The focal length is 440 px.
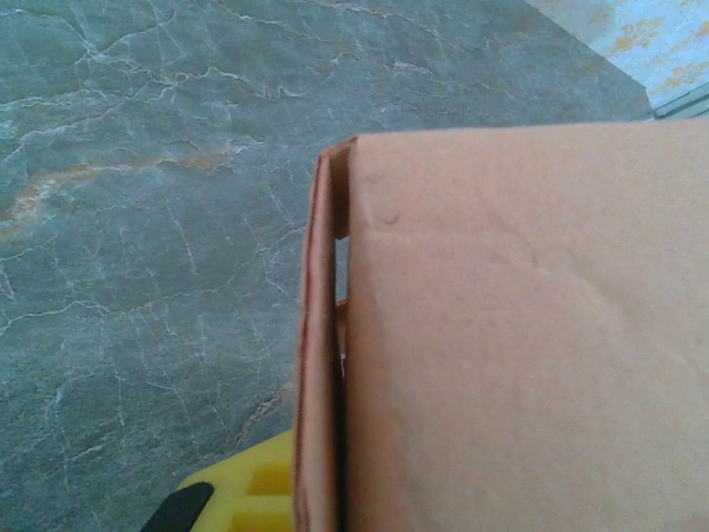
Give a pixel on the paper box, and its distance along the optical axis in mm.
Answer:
(521,334), 47 mm

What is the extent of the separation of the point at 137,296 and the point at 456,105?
245 millimetres

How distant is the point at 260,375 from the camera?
17.1 cm

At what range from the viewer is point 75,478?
0.424 feet

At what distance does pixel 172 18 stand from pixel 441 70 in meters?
0.18

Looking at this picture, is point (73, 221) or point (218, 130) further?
point (218, 130)

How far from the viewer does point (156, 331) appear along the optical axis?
0.503 ft

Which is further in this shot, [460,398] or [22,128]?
[22,128]

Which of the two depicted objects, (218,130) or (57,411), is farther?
(218,130)

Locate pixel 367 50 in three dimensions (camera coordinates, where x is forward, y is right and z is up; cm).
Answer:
(26.3, 1.1, 13.1)

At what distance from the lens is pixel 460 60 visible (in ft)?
1.06

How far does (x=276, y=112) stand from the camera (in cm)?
21.0

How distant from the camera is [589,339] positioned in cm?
4.6

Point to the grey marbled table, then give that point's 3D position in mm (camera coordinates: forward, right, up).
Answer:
[134, 222], at (159, -79, 16)

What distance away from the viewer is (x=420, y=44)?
11.74 inches

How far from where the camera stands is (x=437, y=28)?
317 mm

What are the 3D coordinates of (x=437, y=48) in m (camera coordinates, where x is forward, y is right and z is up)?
(0.309, 0.063, 0.156)

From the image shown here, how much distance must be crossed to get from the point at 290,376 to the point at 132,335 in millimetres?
62

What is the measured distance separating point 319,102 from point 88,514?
0.20 metres
